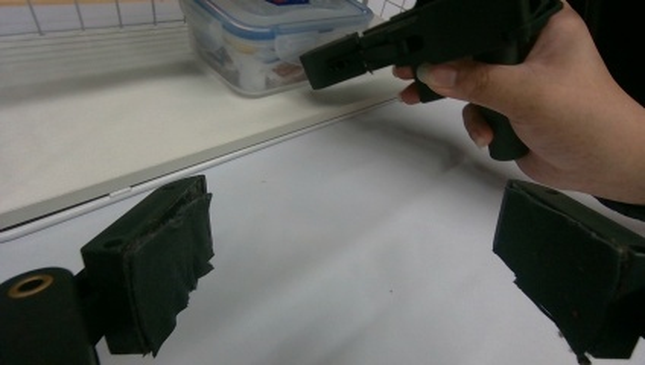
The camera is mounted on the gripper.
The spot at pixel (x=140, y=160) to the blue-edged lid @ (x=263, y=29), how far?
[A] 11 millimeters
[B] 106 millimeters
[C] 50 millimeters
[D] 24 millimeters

[B] 106 millimeters

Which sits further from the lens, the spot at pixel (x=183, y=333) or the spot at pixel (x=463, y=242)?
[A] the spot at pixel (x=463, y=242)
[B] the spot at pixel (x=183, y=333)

[A] the spot at pixel (x=463, y=242)

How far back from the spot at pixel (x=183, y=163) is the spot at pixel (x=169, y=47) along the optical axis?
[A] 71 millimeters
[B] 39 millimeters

[A] 71 millimeters

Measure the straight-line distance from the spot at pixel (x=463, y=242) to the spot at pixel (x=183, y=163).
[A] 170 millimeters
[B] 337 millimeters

[A] 170 millimeters

